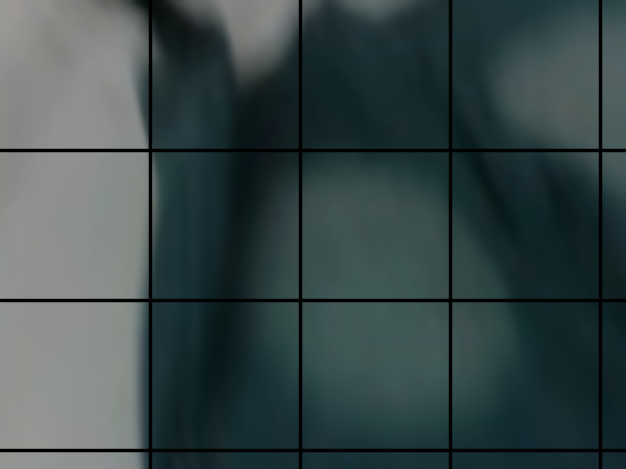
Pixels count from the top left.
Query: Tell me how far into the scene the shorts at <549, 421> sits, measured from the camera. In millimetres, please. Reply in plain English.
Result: The depth of the shorts at <549, 421> is 363 millimeters.
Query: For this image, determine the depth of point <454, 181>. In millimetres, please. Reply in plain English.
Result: Measured from the camera, point <454, 181> is 442 millimeters away.
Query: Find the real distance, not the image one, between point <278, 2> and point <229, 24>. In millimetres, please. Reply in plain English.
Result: The 3D distance between point <278, 2> and point <229, 24> comes to 25 millimeters.
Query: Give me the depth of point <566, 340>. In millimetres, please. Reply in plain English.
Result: Measured from the camera, point <566, 340> is 381 millimeters away.
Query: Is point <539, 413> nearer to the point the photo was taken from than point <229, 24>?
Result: Yes.
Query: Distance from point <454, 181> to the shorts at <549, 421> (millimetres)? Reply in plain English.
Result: The Euclidean distance from the shorts at <549, 421> to point <454, 181> measures 114 millimeters.
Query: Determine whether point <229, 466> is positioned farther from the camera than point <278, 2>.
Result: No.
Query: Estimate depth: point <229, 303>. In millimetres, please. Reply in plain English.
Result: From the viewpoint of this photo, point <229, 303> is 438 millimeters away.
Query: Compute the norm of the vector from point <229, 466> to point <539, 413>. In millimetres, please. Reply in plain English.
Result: Straight-line distance, point <229, 466> to point <539, 413>: 105 millimeters.
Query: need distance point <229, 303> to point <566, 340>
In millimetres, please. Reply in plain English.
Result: The straight-line distance between point <229, 303> and point <566, 340> is 128 millimeters.
